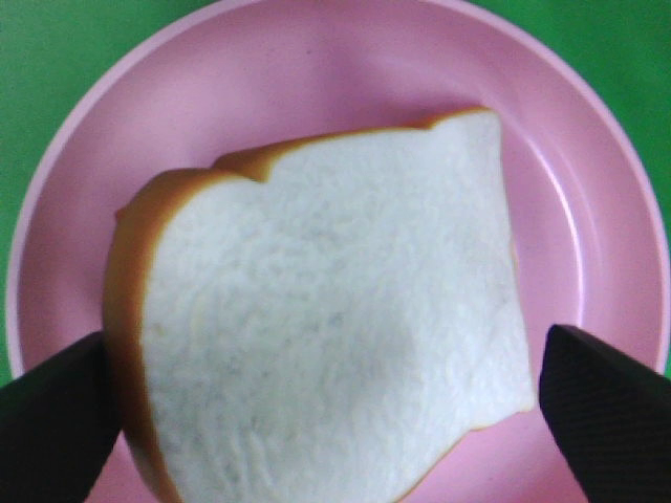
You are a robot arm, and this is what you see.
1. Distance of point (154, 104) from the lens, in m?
0.161 m
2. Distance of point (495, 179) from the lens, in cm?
17.2 cm
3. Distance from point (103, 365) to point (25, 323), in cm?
6.0 cm
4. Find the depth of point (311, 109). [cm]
17.7 cm
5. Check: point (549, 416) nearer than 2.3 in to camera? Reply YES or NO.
NO
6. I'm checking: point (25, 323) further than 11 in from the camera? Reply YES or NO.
NO
